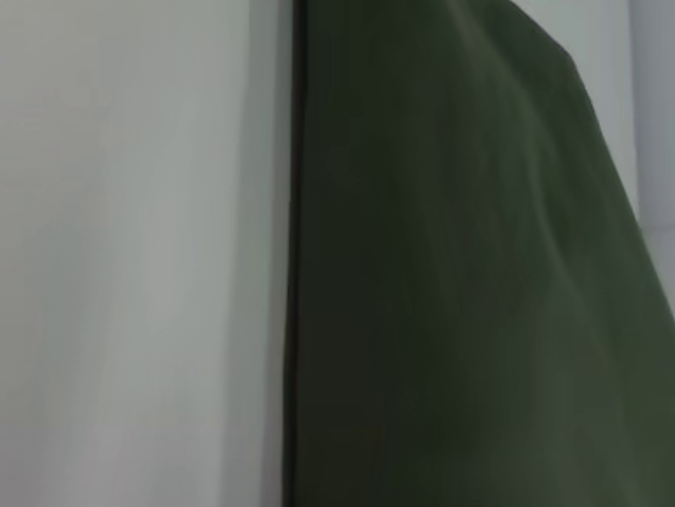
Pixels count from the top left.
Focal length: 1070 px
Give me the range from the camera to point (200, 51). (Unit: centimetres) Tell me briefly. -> Point (200, 51) sits 20.3 cm from the camera.
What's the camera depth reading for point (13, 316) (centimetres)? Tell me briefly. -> The distance from the camera to point (13, 316) is 13.9 cm.
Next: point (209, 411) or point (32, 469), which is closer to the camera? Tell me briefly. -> Point (209, 411) and point (32, 469) differ in depth, and the closer of them is point (32, 469).
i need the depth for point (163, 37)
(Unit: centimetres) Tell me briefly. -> From the lens, point (163, 37) is about 18.9 cm away.
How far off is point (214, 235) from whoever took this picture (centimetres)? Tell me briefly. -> Relative to the camera, point (214, 235) sits at a depth of 19.8 cm.
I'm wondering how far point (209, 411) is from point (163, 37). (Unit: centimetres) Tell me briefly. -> Straight-line distance, point (163, 37) to point (209, 411): 6.7 cm.
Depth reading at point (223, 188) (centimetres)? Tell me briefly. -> Point (223, 188) lies at roughly 20.4 cm from the camera.
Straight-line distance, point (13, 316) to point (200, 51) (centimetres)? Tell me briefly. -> Measured point to point, point (13, 316) and point (200, 51) are 8.1 cm apart.
